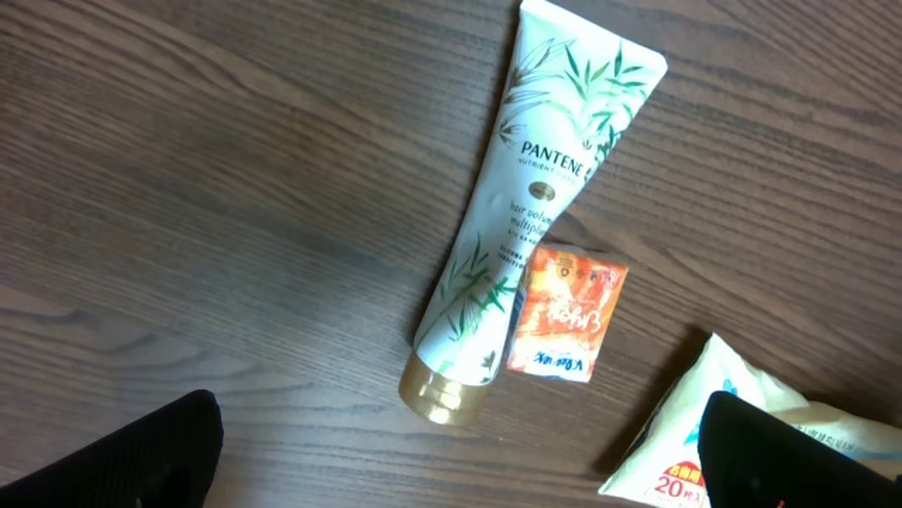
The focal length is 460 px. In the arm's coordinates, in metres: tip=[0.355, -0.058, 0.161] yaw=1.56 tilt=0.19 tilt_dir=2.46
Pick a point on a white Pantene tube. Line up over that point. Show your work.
White Pantene tube: at (584, 76)
Going straight down, the gripper lands at: (415, 223)
Offset right in the picture ≈ 0.077 m
Offset up in the picture ≈ 0.076 m
Picture right, in the arm's axes = (cos(yaw), sin(yaw)) = (cos(1.56), sin(1.56)) = (0.011, 1.000)
Picture up, in the arm's axes = (-sin(yaw), cos(yaw)) = (-1.000, 0.011)
Move = offset right · picture right + offset up · picture up = 0.077 · (0.011, 1.000) + 0.076 · (-1.000, 0.011) = (-0.075, 0.078) m
New position = tip + move = (0.355, -0.058) + (-0.075, 0.078) = (0.280, 0.020) m
Distance to move = √((-0.075)² + 0.078²) = 0.108 m
Lined up before moving (within 0.02 m)? 0.108 ≥ 0.02, so no
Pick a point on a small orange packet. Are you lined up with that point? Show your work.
Small orange packet: at (571, 284)
Going straight down, the gripper lands at: (415, 223)
Offset right in the picture ≈ 0.081 m
Offset up in the picture ≈ -0.028 m
Picture right, in the arm's axes = (cos(yaw), sin(yaw)) = (cos(1.56), sin(1.56)) = (0.011, 1.000)
Picture up, in the arm's axes = (-sin(yaw), cos(yaw)) = (-1.000, 0.011)
Move = offset right · picture right + offset up · picture up = 0.081 · (0.011, 1.000) + (-0.028) · (-1.000, 0.011) = (0.029, 0.081) m
New position = tip + move = (0.355, -0.058) + (0.029, 0.081) = (0.384, 0.023) m
Distance to move = √(0.029² + 0.081²) = 0.086 m
Lined up (within 0.02 m)? 0.086 ≥ 0.02, so no
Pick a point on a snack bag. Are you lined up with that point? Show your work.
Snack bag: at (656, 479)
Going straight down, the gripper lands at: (415, 223)
Offset right in the picture ≈ 0.154 m
Offset up in the picture ≈ -0.169 m
Picture right, in the arm's axes = (cos(yaw), sin(yaw)) = (cos(1.56), sin(1.56)) = (0.011, 1.000)
Picture up, in the arm's axes = (-sin(yaw), cos(yaw)) = (-1.000, 0.011)
Move = offset right · picture right + offset up · picture up = 0.154 · (0.011, 1.000) + (-0.169) · (-1.000, 0.011) = (0.171, 0.152) m
New position = tip + move = (0.355, -0.058) + (0.171, 0.152) = (0.526, 0.094) m
Distance to move = √(0.171² + 0.152²) = 0.229 m
Lined up (within 0.02 m)? 0.229 ≥ 0.02, so no
